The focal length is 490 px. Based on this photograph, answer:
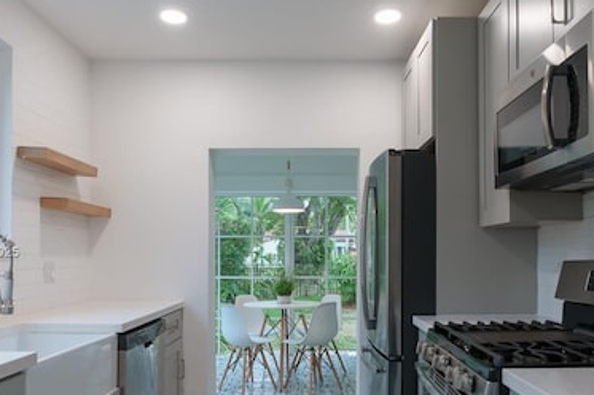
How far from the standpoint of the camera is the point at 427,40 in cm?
263

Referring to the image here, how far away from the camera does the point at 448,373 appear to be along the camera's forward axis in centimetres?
160

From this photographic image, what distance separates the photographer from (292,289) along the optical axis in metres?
4.51

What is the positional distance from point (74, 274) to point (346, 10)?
228 centimetres

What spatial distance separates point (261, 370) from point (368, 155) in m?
2.85

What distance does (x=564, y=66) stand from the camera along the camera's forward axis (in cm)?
147

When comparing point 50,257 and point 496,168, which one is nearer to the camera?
point 496,168

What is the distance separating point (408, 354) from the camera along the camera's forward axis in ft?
7.68

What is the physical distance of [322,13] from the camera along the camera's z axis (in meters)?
2.82

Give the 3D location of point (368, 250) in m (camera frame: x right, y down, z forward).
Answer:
(0.42, 0.31, 2.76)

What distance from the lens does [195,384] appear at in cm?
317

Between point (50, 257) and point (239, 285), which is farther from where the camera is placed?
point (239, 285)

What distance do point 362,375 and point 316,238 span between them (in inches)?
118

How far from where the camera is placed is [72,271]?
3.10 meters

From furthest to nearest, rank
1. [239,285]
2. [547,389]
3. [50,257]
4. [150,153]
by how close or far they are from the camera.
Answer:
[239,285] > [150,153] > [50,257] > [547,389]

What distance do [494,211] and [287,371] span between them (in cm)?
282

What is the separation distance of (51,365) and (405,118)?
2.45m

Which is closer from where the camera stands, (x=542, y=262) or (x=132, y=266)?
(x=542, y=262)

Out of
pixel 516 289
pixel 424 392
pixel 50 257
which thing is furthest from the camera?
pixel 50 257

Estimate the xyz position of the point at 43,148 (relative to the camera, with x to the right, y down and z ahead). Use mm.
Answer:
(-1282, -233, 2606)

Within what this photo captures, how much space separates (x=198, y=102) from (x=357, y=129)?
1.10 meters

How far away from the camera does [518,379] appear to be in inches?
48.7

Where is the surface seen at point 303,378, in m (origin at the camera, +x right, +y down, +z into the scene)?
(0.07, 1.81, 4.67)
